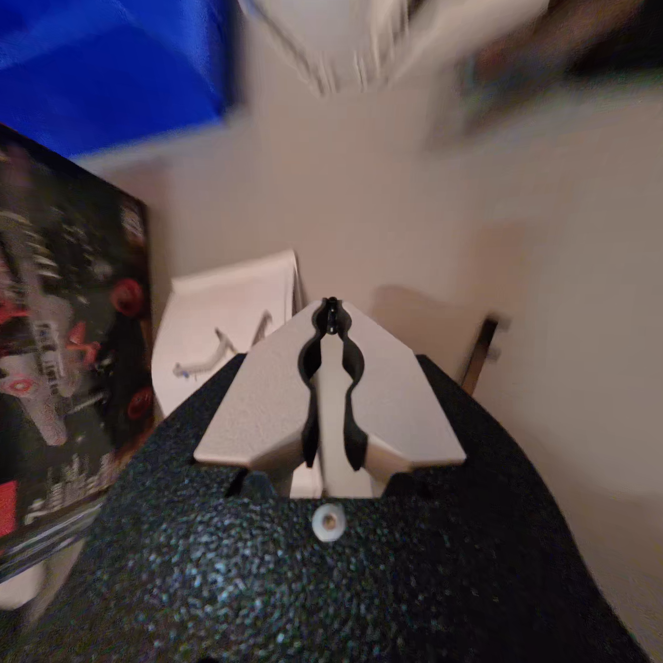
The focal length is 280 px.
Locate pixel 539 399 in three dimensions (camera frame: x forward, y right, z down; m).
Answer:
(0.200, 0.150, 0.049)

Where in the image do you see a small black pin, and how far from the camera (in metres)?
(330, 317), 0.137 metres

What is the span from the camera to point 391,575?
1.73 inches

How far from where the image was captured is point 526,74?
0.208 m

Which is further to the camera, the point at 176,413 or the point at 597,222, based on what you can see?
the point at 597,222

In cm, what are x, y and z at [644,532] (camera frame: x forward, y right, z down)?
(18.2, 20.5, 13.2)

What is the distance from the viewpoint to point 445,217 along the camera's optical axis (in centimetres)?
21.9

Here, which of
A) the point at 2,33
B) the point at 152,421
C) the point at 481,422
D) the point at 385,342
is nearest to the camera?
the point at 481,422

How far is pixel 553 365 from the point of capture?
7.83 inches

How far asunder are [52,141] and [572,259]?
476mm

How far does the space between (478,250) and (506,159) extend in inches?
2.79

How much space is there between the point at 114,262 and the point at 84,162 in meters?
0.159

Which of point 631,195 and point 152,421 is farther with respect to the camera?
point 152,421

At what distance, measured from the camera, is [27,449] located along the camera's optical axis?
17.6 centimetres

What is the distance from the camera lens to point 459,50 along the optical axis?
115 mm

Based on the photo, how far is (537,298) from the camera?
0.203 metres

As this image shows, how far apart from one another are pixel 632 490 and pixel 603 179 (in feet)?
0.699

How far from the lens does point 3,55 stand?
18.7 centimetres
